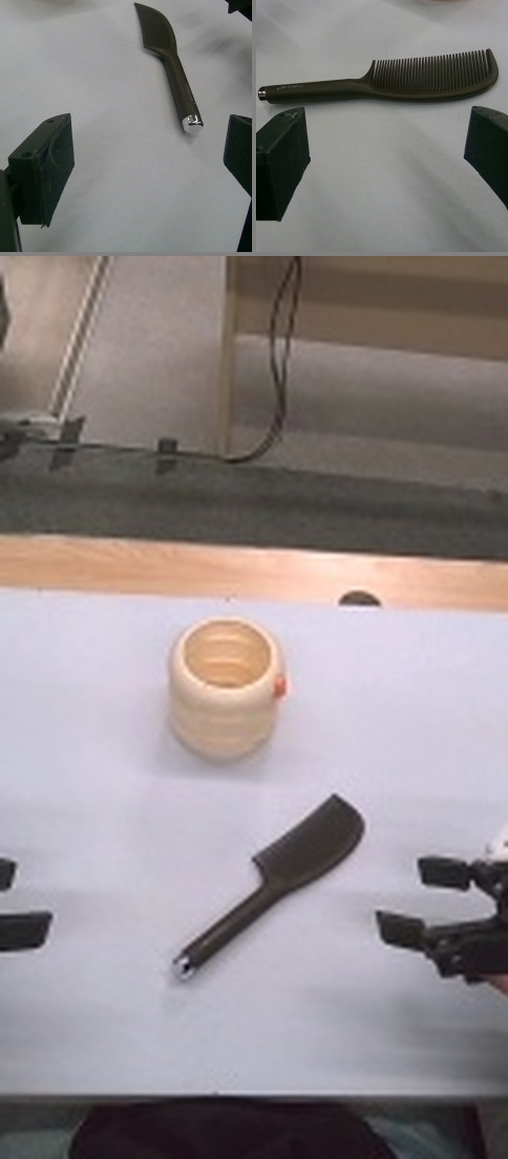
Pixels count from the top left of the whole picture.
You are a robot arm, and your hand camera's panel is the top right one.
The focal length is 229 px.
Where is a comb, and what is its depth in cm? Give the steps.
Location: (396, 81)
Edges: (258, 94), (497, 70)
Size in the image = sqrt((497 - 258)^2 + (94 - 70)^2) = 240 px
True size: about 21.3 cm
Depth = focal length * true size / size in the image = 229 * 21.3 / 240 = 20.3 cm
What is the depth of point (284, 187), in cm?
8.0
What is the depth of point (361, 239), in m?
0.140
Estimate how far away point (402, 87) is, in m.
0.191
